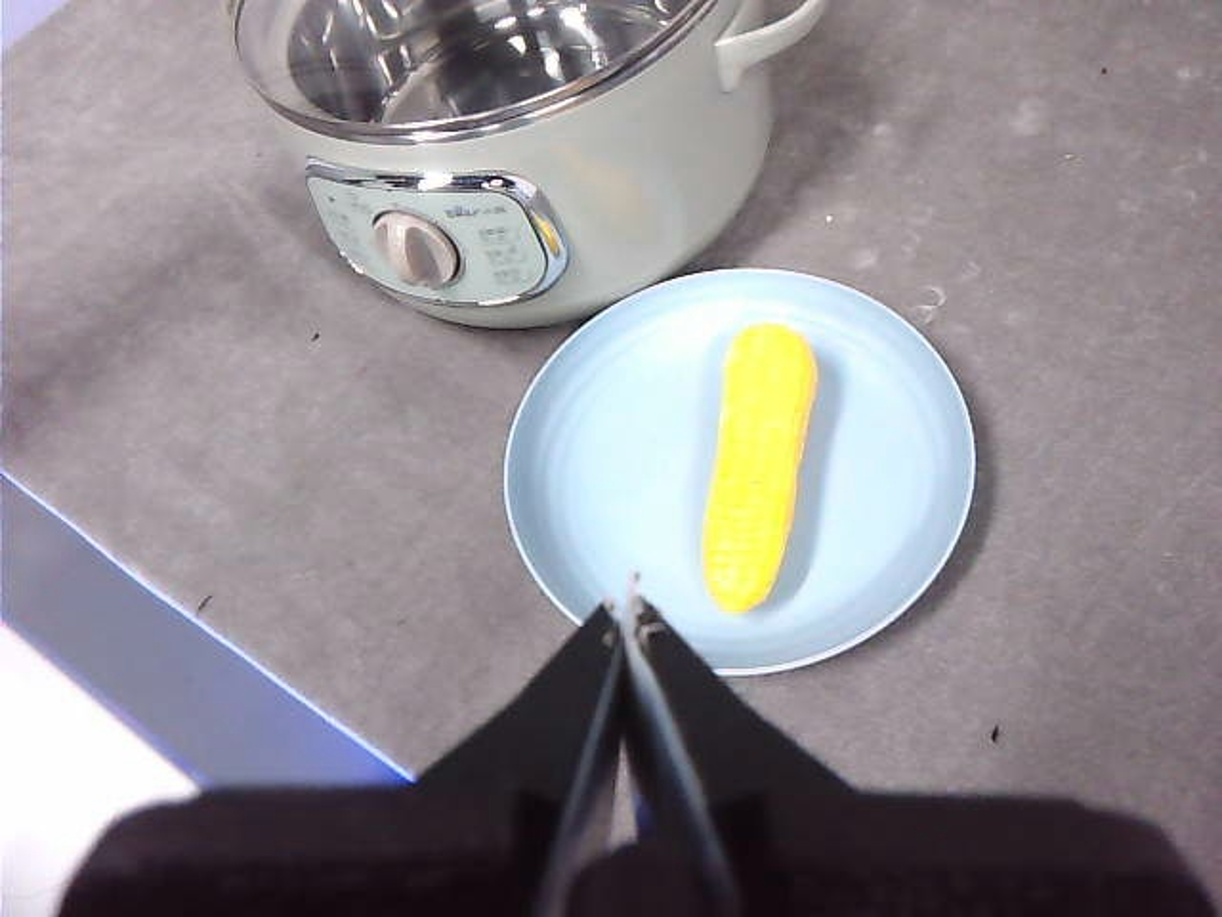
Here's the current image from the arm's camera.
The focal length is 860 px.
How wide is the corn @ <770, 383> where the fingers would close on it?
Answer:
3.3 cm
